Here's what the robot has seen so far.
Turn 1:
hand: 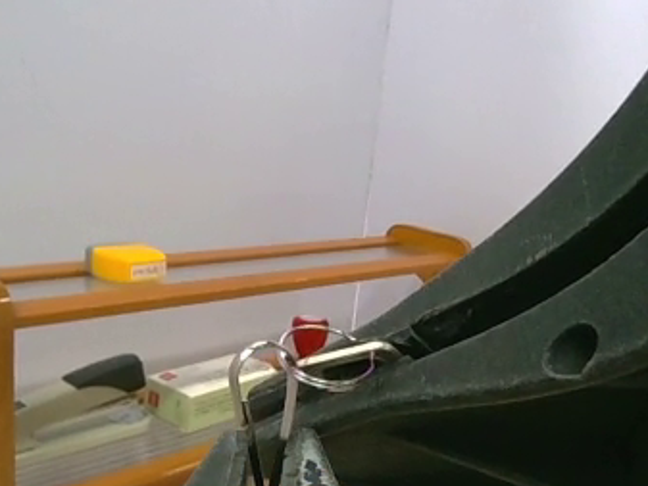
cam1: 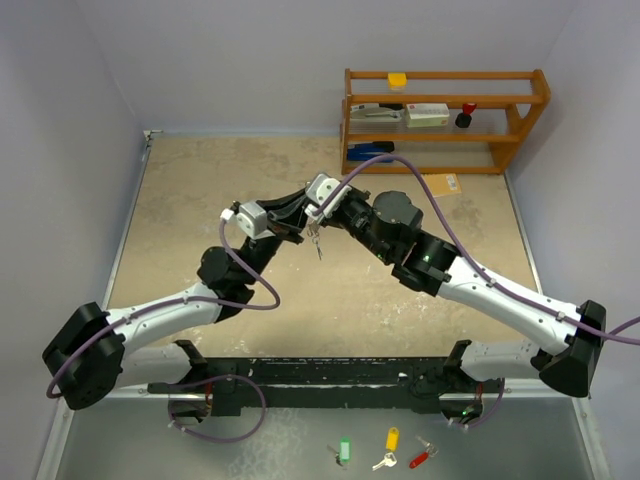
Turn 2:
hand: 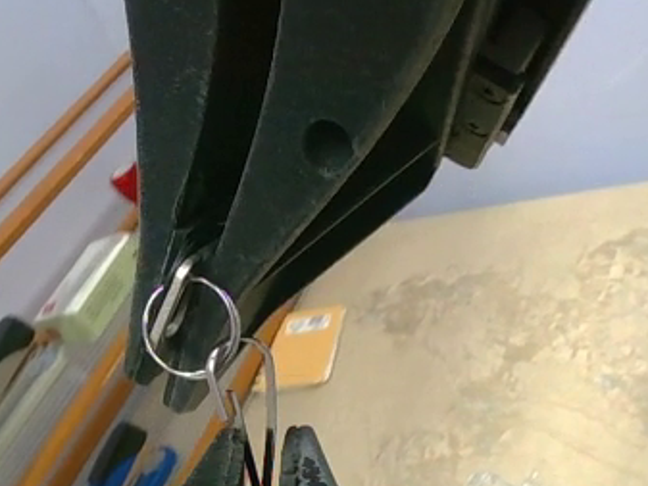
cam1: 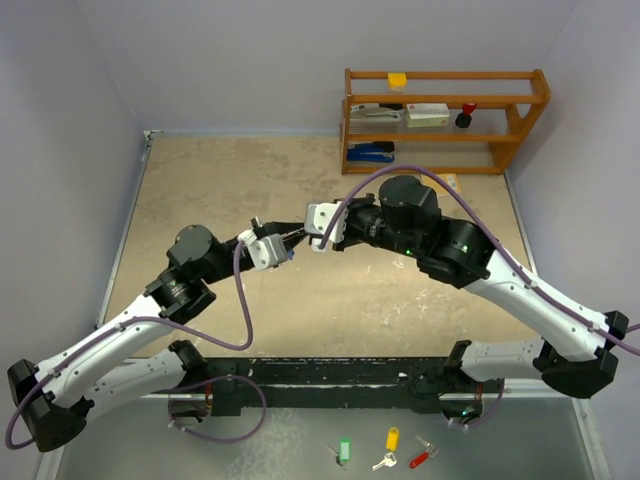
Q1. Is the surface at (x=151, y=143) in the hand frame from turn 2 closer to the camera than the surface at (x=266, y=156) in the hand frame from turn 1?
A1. Yes

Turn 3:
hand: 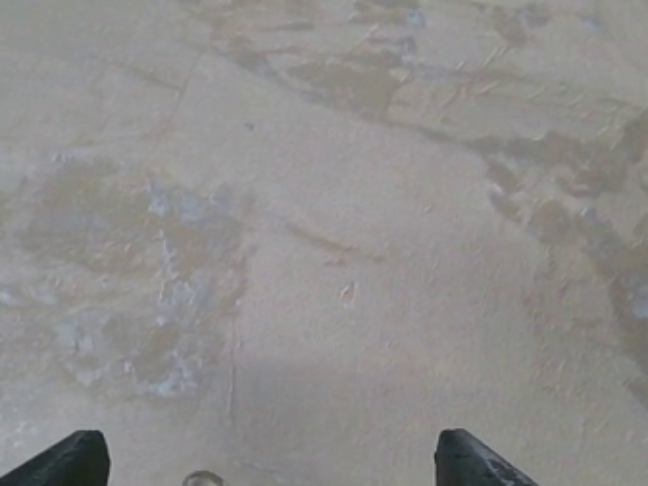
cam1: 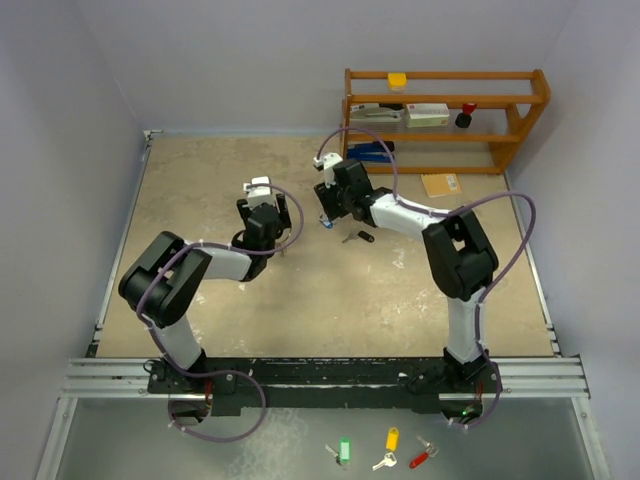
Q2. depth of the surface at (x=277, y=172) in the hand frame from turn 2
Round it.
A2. 12 cm

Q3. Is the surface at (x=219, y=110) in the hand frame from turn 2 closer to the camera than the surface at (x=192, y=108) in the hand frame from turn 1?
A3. Yes

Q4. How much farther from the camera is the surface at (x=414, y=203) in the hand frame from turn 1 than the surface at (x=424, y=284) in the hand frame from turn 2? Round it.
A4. 13 cm

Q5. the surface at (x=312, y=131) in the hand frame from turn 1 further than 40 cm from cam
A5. Yes

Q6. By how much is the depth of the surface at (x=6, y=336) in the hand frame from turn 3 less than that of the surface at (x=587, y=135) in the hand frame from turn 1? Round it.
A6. 52 cm

